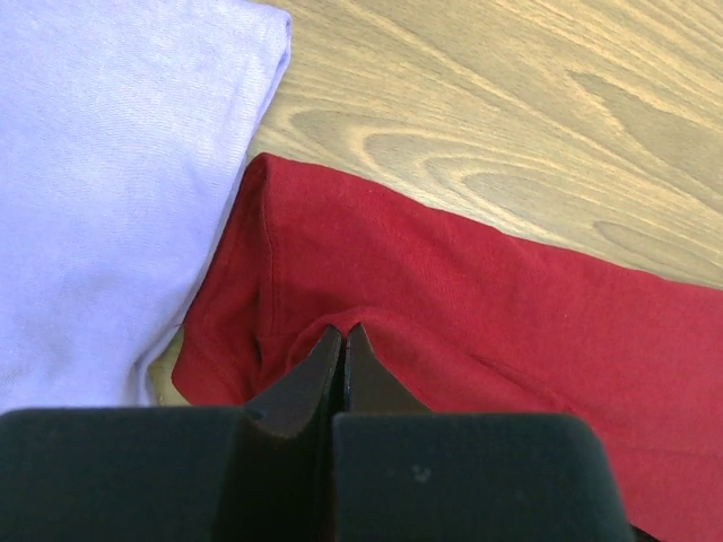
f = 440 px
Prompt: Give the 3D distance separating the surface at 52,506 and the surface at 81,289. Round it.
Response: 0.15 m

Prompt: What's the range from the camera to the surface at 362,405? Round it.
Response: 0.08 m

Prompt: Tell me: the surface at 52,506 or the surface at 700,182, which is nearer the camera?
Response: the surface at 52,506

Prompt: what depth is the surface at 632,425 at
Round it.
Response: 0.29 m

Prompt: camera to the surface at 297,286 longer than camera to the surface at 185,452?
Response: yes

